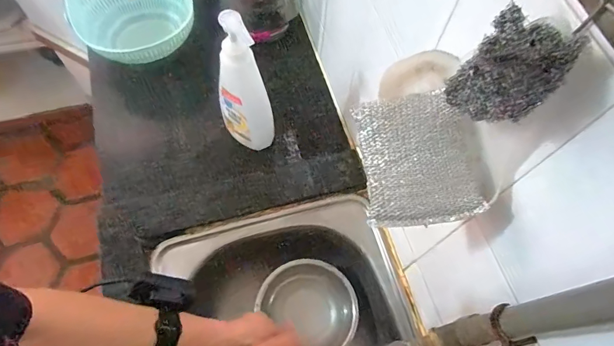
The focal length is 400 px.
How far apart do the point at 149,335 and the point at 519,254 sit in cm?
35.2

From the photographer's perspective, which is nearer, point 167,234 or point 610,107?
point 610,107

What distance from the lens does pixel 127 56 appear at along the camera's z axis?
28.53 inches

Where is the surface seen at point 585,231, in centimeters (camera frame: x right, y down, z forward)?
(18.8, 4.0, 27.1)

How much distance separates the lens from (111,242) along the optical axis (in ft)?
2.121

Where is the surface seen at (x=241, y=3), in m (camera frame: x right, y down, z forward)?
(-0.125, -0.323, 0.765)

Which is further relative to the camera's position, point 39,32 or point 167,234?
point 39,32

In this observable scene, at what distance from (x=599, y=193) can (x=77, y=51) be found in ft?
4.650

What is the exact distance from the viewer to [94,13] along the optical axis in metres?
0.820

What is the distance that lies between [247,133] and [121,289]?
345mm

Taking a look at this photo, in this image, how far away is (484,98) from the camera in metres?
0.269

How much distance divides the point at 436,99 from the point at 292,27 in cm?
53.1

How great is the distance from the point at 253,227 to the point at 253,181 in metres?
0.082

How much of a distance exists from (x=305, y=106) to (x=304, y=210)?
0.722ft

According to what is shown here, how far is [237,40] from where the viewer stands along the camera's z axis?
53.1 centimetres

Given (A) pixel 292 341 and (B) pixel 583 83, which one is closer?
(B) pixel 583 83

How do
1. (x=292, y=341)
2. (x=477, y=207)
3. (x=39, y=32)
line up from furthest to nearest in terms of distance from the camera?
(x=39, y=32) > (x=292, y=341) > (x=477, y=207)

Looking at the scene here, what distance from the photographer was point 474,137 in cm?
35.3

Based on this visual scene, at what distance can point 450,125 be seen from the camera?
0.336 metres

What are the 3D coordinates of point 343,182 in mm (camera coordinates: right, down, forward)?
(64, 16, 704)

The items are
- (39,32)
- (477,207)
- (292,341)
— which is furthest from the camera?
(39,32)

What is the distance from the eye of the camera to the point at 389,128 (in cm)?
34.7

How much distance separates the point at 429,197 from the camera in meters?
0.330
